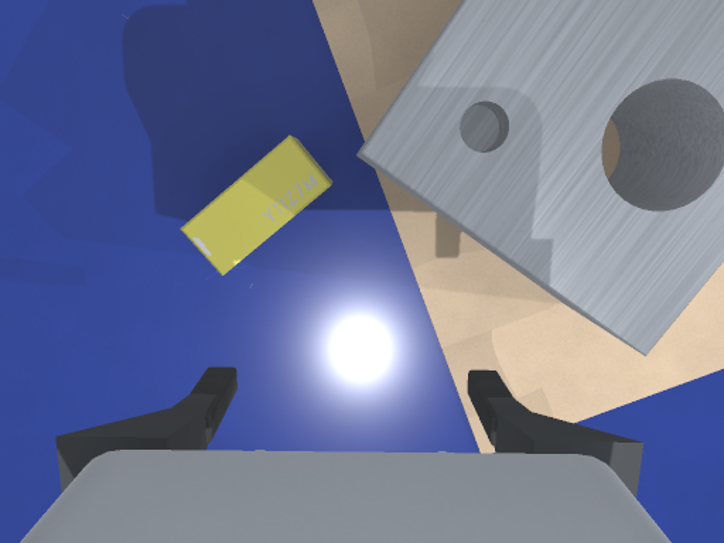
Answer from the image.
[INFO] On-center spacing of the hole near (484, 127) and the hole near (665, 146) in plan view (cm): 5.4
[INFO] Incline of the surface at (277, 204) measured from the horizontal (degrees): 0
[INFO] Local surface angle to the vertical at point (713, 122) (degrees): 0
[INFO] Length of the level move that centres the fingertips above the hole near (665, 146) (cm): 11.5
